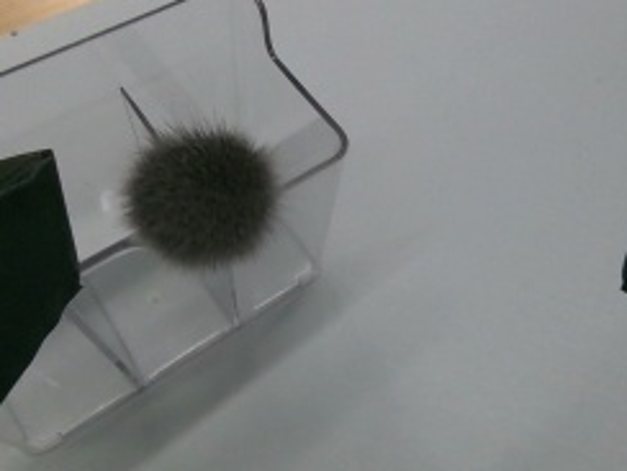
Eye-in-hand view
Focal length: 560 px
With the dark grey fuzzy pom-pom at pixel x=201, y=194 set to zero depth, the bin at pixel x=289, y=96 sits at 70mm.
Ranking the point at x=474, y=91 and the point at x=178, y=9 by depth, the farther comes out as the point at x=474, y=91.
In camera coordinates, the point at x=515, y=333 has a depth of 224mm.
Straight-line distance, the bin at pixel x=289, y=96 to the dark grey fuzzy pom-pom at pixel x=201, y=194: 79mm.
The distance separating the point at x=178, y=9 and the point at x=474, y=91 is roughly 176mm.
